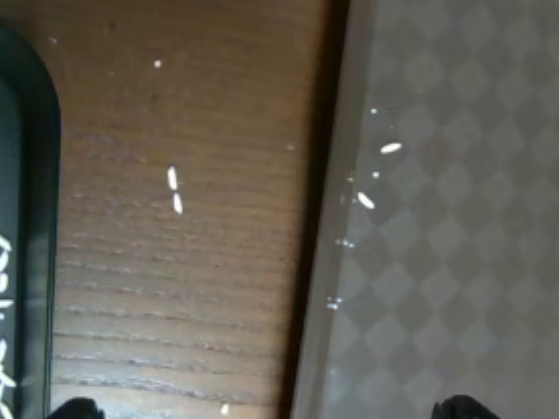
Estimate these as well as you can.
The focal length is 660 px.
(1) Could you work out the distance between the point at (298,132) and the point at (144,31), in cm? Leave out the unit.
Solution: 5.6
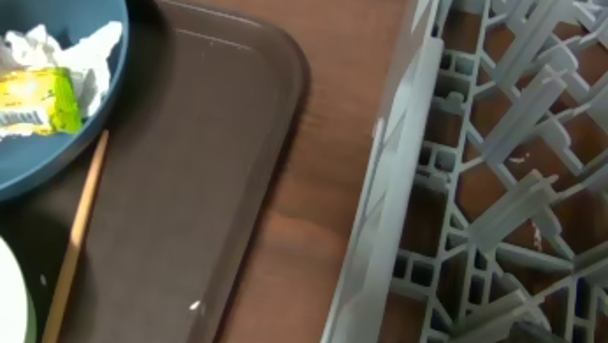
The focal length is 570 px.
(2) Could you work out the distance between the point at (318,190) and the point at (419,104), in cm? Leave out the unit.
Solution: 10.7
